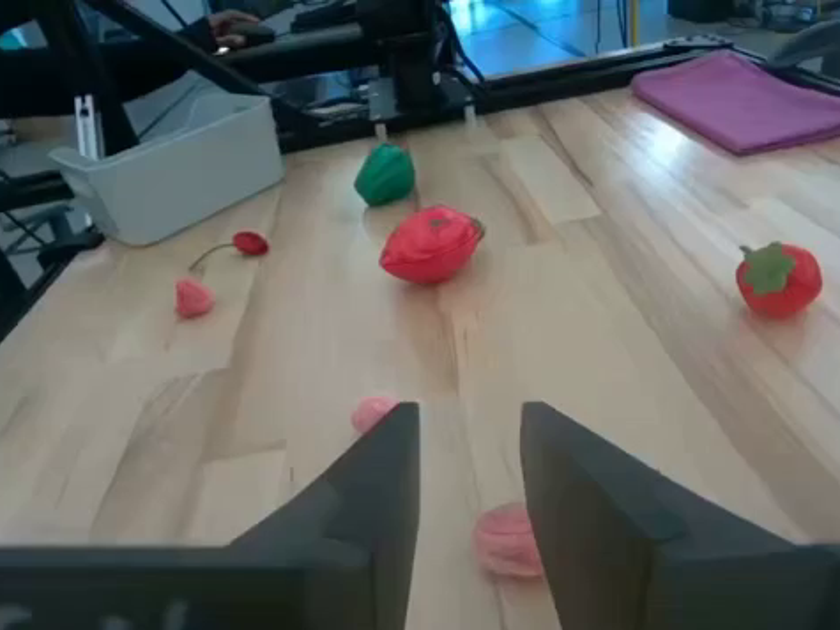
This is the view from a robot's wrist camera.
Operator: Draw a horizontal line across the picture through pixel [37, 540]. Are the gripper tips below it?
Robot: no
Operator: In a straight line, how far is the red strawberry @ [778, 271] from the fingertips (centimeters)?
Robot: 25.0
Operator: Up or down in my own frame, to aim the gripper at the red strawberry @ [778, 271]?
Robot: down
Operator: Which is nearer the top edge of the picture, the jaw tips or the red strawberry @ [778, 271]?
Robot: the red strawberry @ [778, 271]
